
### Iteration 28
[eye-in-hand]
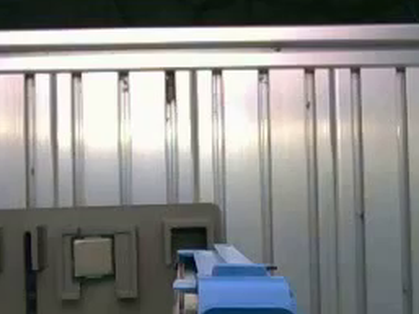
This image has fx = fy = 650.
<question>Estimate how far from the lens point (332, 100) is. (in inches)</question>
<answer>22.4 inches.</answer>
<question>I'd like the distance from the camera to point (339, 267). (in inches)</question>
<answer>21.9 inches.</answer>
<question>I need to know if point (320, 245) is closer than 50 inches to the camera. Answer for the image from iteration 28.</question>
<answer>Yep.</answer>

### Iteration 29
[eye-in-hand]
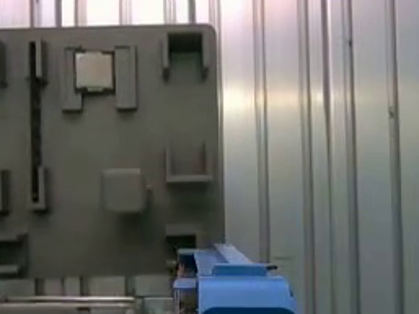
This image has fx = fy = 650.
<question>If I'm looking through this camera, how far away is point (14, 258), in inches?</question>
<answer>21.1 inches.</answer>

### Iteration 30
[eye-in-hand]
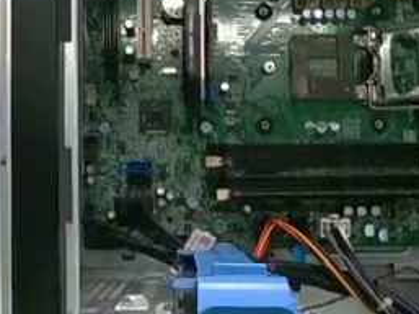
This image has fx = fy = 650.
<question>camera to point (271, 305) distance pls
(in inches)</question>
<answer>4.6 inches.</answer>
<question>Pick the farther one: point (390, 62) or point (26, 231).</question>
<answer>Point (390, 62).</answer>
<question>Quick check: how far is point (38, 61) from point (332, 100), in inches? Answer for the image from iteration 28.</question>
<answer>10.0 inches.</answer>
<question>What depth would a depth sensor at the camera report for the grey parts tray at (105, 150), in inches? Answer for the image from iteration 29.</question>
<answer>22.2 inches.</answer>
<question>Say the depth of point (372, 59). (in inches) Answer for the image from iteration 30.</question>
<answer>16.9 inches.</answer>
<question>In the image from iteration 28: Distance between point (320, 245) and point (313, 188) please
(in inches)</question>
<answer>1.9 inches.</answer>
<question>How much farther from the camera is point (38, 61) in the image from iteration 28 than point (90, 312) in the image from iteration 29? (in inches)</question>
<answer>3.5 inches.</answer>
